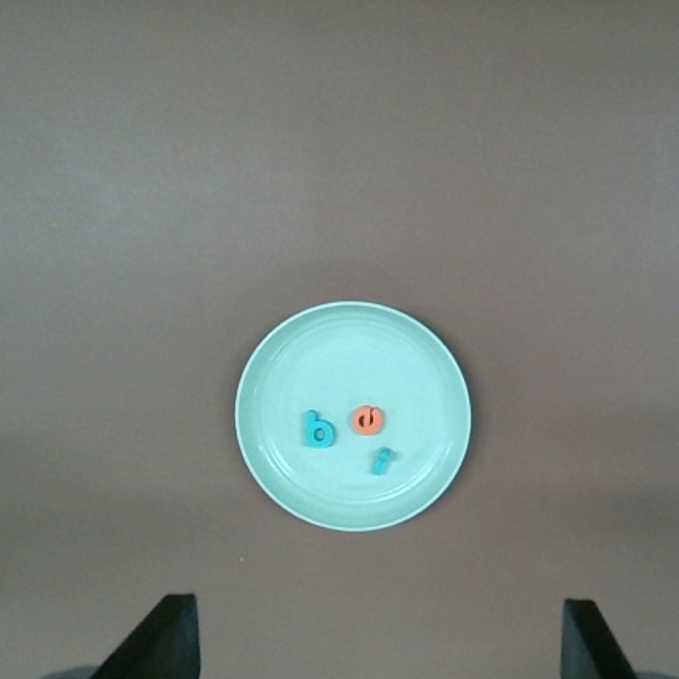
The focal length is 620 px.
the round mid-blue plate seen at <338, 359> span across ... 20 cm.
